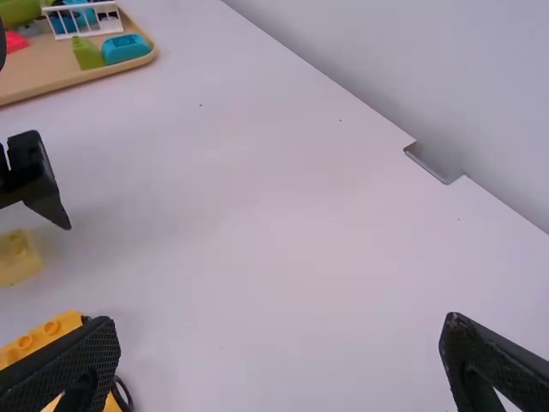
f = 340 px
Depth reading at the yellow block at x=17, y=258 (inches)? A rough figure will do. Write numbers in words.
Ten inches
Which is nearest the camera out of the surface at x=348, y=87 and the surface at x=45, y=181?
The surface at x=45, y=181
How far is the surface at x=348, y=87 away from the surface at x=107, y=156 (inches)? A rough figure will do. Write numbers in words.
Thirteen inches
